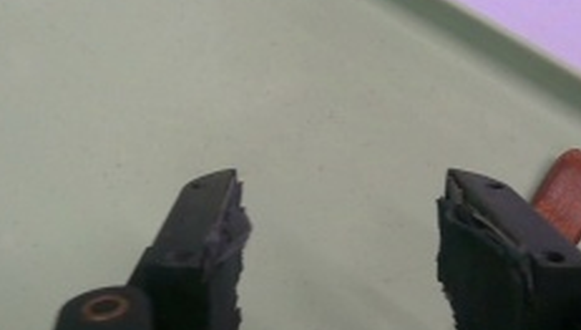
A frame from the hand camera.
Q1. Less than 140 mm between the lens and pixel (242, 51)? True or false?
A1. false

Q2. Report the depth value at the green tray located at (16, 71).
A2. Close to 179 mm.

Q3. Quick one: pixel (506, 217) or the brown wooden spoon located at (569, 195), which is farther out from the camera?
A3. Probably the brown wooden spoon located at (569, 195).

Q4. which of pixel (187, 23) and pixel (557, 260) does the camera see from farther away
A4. Pixel (187, 23) is deeper.

